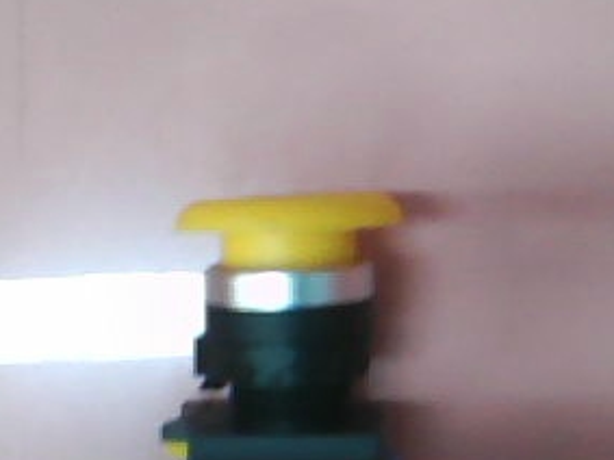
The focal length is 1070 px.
Tell me the distance from the viewpoint to the surface at (109, 103).
approx. 21.4 centimeters

how far is the surface at (430, 64) from the surface at (543, 350) in real life
approx. 5.9 centimeters

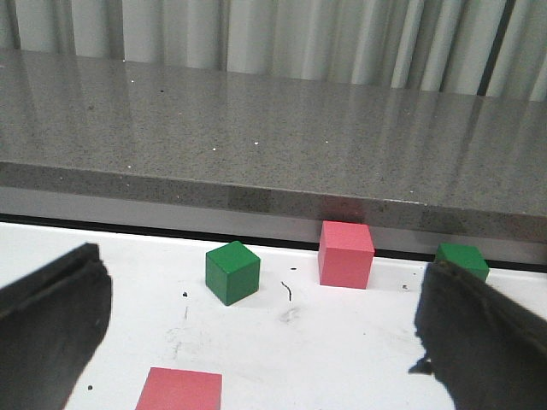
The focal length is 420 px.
Tell me the distance from the viewpoint to the surface at (339, 336).
approx. 46.4 centimeters

how far is the surface at (151, 188) from the surface at (339, 336) in real life
approx. 30.6 centimeters

